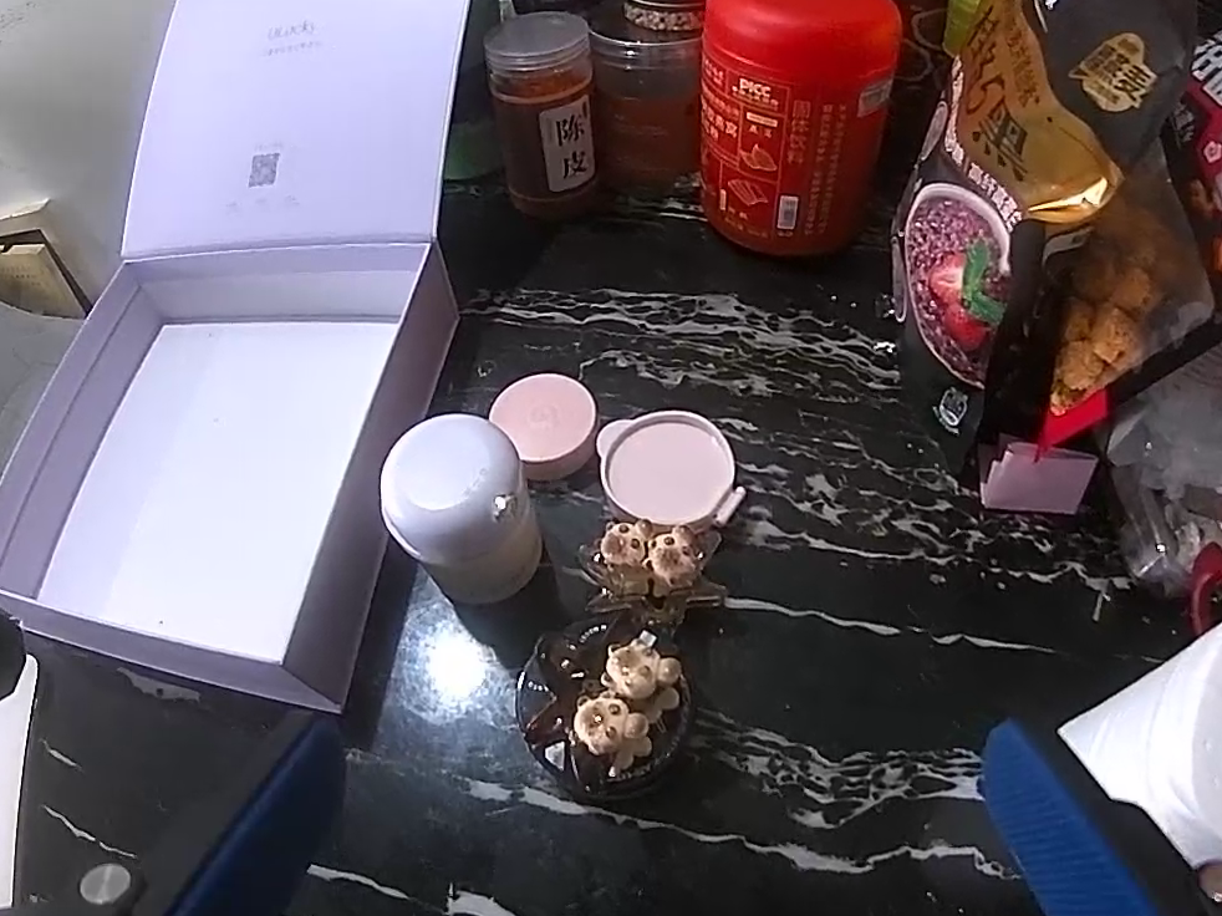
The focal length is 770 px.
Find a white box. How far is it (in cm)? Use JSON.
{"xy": [198, 493], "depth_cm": 35.4}
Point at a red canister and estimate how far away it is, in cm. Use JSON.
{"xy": [802, 113], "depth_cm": 33.7}
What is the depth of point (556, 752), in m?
0.246
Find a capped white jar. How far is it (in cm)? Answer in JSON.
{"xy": [459, 505], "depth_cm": 24.3}
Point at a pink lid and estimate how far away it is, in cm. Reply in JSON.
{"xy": [671, 464], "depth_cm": 33.9}
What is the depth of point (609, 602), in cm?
30.2
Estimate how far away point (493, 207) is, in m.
0.461
